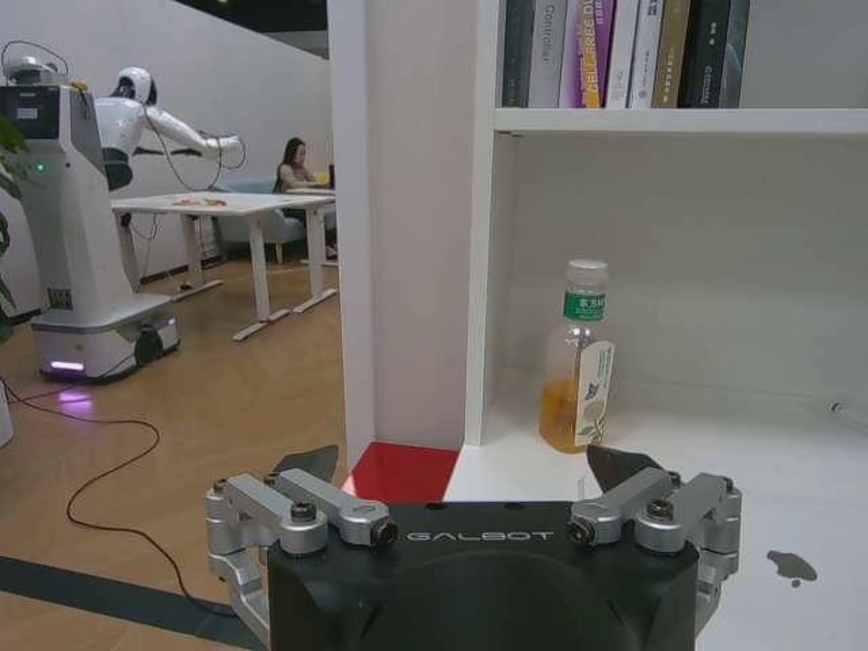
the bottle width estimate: 6.7 centimetres
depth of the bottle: 53.6 centimetres
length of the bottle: 20.3 centimetres
